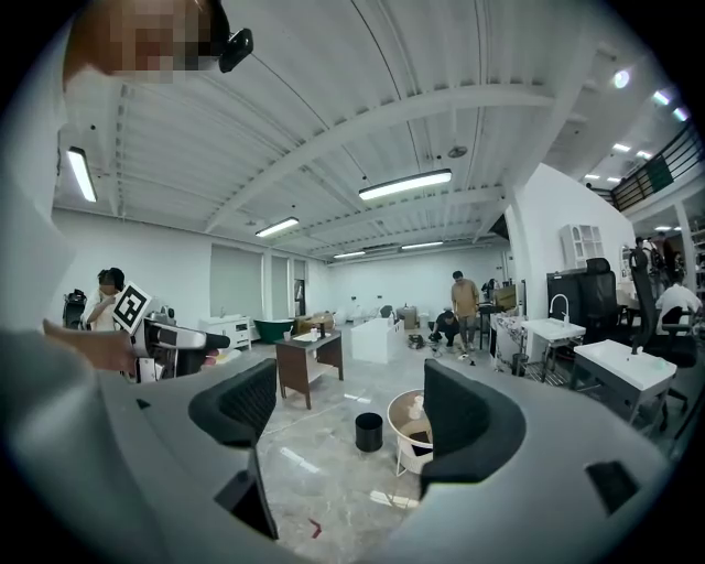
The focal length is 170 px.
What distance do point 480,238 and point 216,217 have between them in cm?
698.1

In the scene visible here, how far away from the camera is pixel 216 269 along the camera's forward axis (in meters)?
3.41

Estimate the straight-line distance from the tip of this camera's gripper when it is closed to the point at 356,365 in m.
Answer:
3.07

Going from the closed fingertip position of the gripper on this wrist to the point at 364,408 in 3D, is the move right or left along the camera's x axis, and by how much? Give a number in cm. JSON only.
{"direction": "right", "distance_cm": 17.4}

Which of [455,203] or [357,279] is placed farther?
[357,279]

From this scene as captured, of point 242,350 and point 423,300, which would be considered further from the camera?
point 423,300

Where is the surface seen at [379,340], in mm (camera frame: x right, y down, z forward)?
(544, 1100, 2850)

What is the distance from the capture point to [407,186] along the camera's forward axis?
188.7cm

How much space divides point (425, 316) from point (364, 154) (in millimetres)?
5050

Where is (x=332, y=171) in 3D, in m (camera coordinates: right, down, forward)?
(-0.235, -1.493, 2.029)

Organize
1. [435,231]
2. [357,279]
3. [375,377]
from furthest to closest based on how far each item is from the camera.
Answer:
1. [357,279]
2. [435,231]
3. [375,377]

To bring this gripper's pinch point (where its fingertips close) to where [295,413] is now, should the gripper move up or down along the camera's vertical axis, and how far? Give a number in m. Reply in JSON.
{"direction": "down", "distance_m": 1.427}

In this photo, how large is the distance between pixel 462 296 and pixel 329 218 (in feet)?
10.68

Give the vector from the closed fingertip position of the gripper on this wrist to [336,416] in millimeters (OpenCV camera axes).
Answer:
(-127, 1399, 1349)

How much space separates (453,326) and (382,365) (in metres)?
1.74

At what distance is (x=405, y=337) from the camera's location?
427.6 cm

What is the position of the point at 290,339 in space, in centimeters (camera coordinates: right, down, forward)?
(-72.4, 73.7, 190.4)

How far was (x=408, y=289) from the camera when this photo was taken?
5.87 metres

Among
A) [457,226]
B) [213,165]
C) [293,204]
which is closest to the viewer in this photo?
[213,165]

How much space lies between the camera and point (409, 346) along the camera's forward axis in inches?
138.22

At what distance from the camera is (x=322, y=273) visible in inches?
283.22

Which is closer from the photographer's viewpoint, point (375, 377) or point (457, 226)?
point (375, 377)

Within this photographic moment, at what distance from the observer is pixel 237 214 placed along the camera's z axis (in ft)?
9.32

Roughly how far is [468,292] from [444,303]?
105.11 inches

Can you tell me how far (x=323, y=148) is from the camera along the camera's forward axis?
1.40 metres

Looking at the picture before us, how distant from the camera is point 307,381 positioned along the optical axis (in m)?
1.61

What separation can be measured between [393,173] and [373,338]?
2.73 metres
